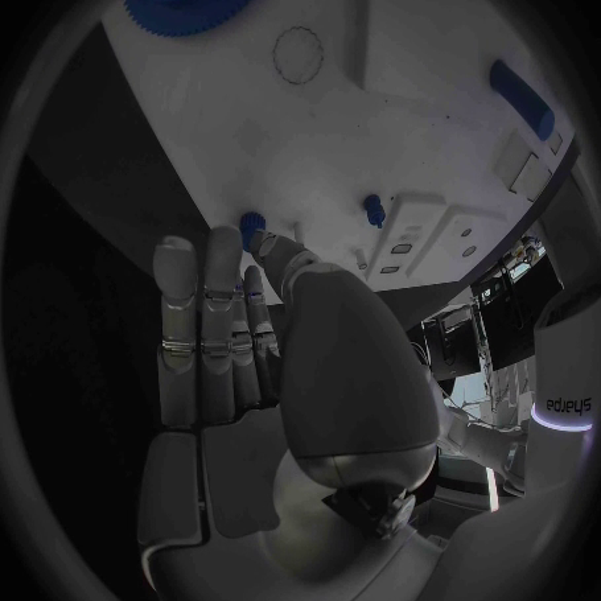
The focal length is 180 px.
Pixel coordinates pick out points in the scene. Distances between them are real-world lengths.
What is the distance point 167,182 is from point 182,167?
0.022 metres

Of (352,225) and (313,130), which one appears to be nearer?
(313,130)

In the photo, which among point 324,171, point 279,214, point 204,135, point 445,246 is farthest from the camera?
point 445,246

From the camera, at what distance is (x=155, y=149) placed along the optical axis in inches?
2.87

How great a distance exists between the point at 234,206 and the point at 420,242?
7.50 inches

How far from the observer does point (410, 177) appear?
11.0 cm

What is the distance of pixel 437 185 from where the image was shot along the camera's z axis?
0.112 meters

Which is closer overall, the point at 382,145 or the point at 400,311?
the point at 382,145

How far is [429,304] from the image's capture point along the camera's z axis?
1.235ft

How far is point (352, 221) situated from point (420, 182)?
0.066m

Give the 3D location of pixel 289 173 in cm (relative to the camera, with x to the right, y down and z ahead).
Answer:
(-0.6, -6.8, 10.7)

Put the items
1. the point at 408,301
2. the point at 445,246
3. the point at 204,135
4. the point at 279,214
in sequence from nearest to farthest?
the point at 204,135, the point at 279,214, the point at 445,246, the point at 408,301

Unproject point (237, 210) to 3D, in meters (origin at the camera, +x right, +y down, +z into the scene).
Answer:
(-0.049, -0.056, 0.125)

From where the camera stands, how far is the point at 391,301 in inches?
13.02

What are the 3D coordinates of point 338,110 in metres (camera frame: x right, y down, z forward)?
(0.022, -0.084, 0.075)

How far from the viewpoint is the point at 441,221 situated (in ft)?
0.463

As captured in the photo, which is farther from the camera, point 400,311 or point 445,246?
point 400,311

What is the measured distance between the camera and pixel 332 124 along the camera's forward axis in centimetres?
8.2

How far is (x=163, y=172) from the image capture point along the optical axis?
0.286 ft

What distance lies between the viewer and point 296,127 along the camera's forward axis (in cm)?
8.2

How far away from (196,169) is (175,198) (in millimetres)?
33

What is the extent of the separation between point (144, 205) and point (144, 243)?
0.049 meters

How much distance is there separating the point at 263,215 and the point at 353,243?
0.094 metres
